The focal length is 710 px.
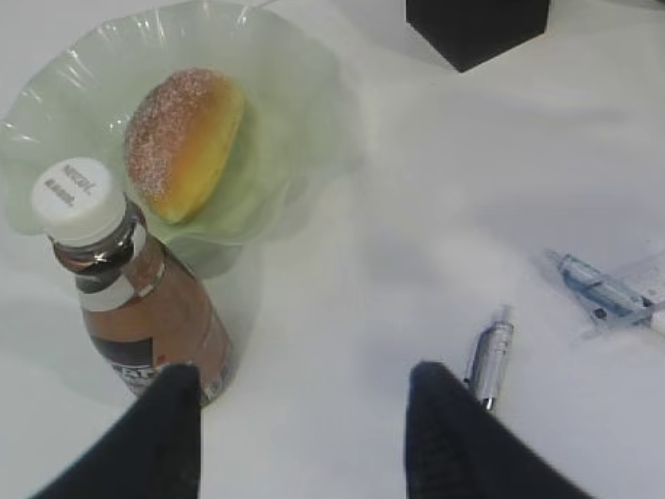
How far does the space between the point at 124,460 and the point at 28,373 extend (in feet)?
1.166

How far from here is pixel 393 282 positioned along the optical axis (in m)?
0.414

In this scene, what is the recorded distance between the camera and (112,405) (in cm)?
38.9

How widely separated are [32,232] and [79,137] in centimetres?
9.8

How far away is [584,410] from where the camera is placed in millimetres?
364

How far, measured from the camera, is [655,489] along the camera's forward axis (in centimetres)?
34.2

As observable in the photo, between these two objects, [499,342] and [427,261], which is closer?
[499,342]

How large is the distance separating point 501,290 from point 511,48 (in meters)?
0.196

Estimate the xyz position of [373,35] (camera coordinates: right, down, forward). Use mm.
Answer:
(30, -159, 532)

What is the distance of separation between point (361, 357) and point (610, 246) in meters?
0.153

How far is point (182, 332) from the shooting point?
32.4 centimetres

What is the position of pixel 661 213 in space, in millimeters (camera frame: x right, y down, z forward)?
(186, -21, 422)

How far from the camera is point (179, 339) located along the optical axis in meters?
0.324

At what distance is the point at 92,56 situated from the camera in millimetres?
477

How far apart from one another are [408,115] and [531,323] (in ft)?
0.553

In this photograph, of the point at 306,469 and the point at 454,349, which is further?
the point at 454,349

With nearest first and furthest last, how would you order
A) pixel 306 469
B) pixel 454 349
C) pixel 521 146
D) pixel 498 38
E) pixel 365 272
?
pixel 306 469
pixel 454 349
pixel 365 272
pixel 521 146
pixel 498 38

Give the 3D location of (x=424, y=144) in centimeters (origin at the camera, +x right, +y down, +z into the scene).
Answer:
(6.0, -6.8, 46.9)

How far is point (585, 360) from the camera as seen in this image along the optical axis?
1.242ft

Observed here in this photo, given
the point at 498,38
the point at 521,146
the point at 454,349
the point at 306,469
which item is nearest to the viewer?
the point at 306,469

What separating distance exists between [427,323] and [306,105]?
0.534 feet

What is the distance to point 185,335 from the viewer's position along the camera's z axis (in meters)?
0.326

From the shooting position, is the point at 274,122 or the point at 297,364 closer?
the point at 297,364
